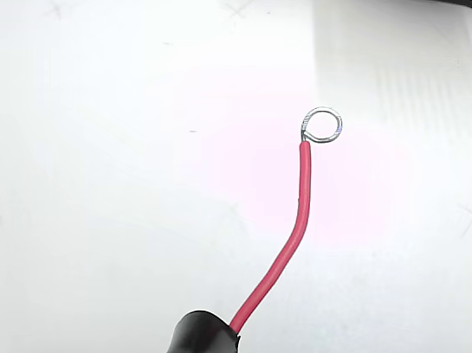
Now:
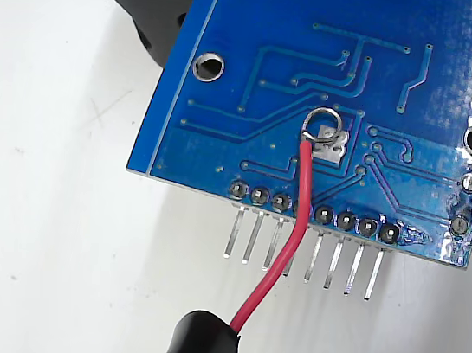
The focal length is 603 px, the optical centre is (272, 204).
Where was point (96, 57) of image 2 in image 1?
out of view
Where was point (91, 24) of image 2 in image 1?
out of view
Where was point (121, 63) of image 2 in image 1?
out of view
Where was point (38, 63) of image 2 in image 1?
out of view
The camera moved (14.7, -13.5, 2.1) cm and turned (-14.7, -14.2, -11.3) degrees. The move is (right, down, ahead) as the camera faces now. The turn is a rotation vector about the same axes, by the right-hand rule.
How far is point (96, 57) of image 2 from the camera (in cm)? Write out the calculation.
Same point in image 1: out of view, so can't triangulate
Estimated depth: about 24.9 cm
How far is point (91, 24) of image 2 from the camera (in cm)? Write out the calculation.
Same point in image 1: out of view, so can't triangulate
Estimated depth: about 25.3 cm
